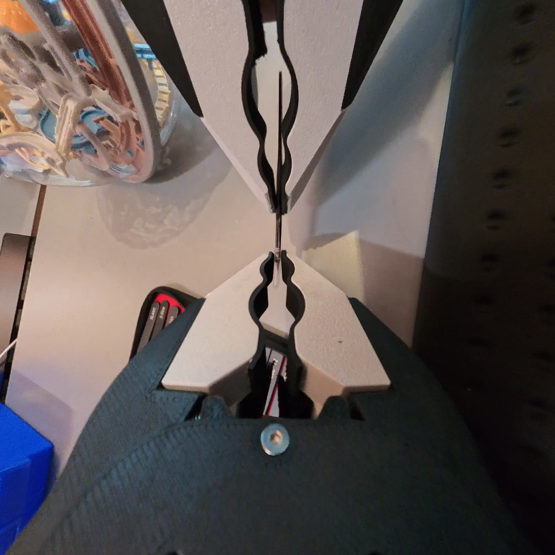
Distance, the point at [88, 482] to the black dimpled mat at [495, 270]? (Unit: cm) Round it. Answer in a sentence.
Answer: It's about 17 centimeters.
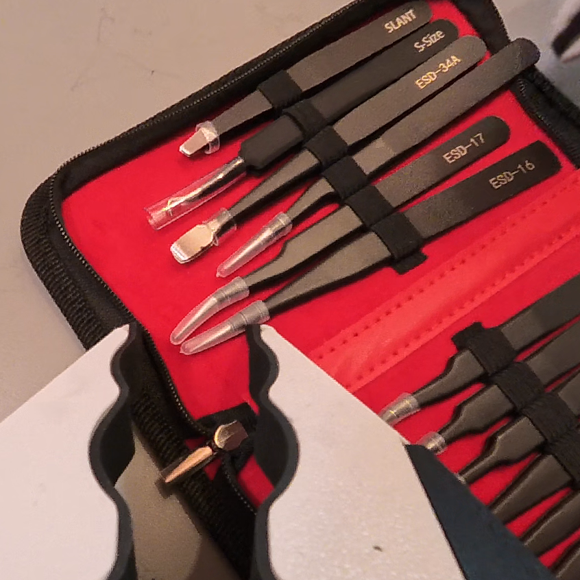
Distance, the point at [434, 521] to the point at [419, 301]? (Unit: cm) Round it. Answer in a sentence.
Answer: It's about 9 centimeters.
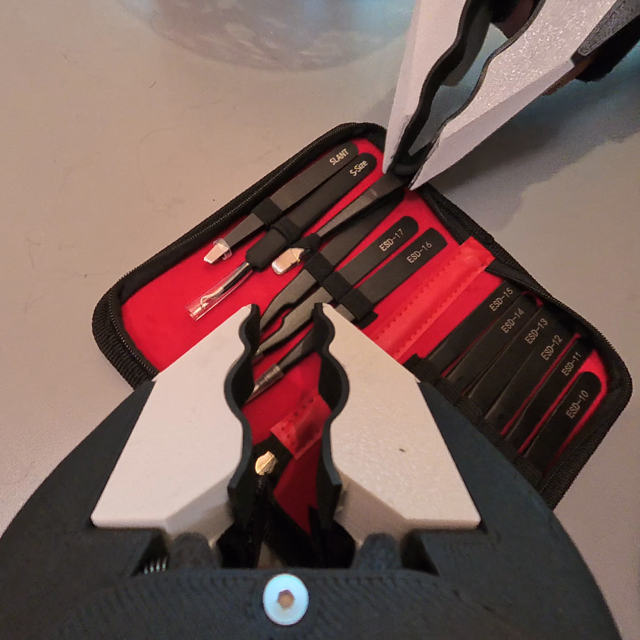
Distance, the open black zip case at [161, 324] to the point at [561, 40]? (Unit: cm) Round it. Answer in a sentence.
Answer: It's about 18 centimeters.
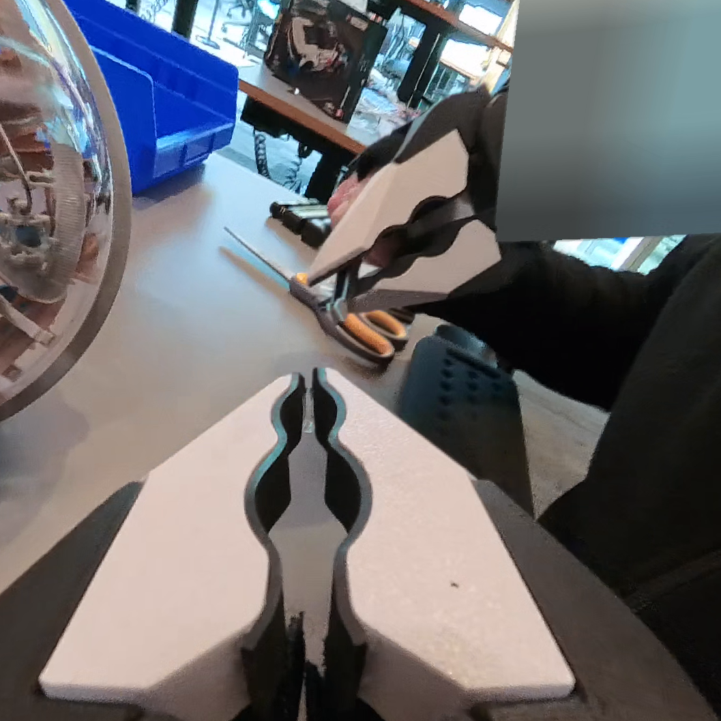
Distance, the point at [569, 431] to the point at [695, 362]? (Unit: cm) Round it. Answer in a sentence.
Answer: It's about 29 centimeters.
